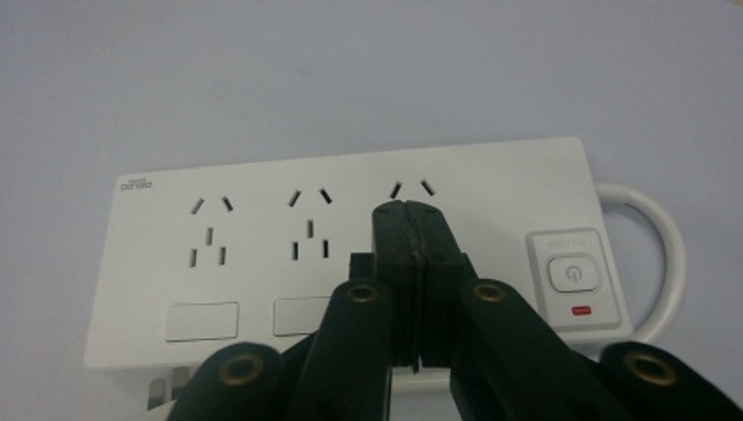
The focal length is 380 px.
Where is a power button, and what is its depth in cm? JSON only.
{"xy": [572, 271], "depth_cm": 14.5}
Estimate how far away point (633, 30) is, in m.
0.210
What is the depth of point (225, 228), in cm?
16.5
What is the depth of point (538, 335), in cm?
6.1
